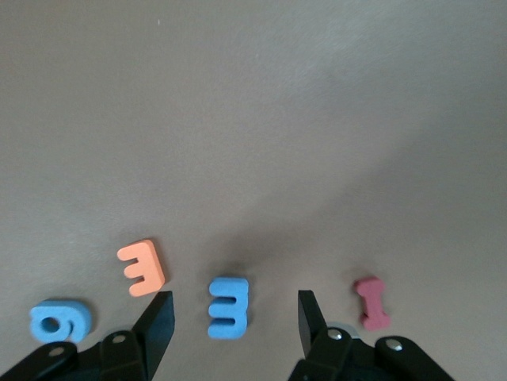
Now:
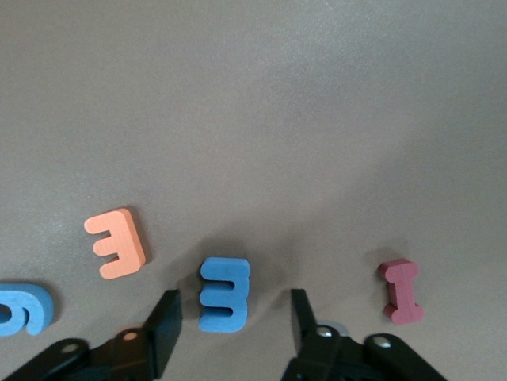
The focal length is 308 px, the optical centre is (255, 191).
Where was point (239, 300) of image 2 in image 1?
[240, 312]
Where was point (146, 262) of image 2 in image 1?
[166, 282]
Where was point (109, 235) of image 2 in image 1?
[137, 261]
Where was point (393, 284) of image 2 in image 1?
[364, 297]
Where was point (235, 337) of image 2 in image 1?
[238, 343]
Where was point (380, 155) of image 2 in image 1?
[351, 193]
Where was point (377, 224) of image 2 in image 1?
[350, 248]
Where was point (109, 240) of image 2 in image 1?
[137, 266]
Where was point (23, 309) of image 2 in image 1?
[69, 321]
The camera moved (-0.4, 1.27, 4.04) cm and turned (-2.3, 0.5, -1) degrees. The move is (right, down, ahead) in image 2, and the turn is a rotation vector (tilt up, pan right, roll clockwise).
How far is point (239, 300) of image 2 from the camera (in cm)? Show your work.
Same point in image 1: (240, 312)
Lens distortion: small
Corrected for the turn = (240, 312) rotated by (2.3, -0.5, 1) degrees = (236, 298)
Shift in x = 236 - 239 = -3 px, too small to triangulate
Depth by eye ~ 15.2 cm
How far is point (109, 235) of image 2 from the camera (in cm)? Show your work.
Same point in image 1: (137, 261)
Lens distortion: small
Corrected for the turn = (137, 261) rotated by (2.3, -0.5, 1) degrees = (134, 246)
Shift in x = 134 - 109 = 25 px
Pixels from centre = 134 - 255 = -121 px
Depth = (focal length * move right - pixels from centre * move ahead) / shift = (308 * (-0.4) - (-121) * 4.04) / 25 = (-123.2 - (-488.84)) / 25 = 365.64 / 25 = 14.6 cm
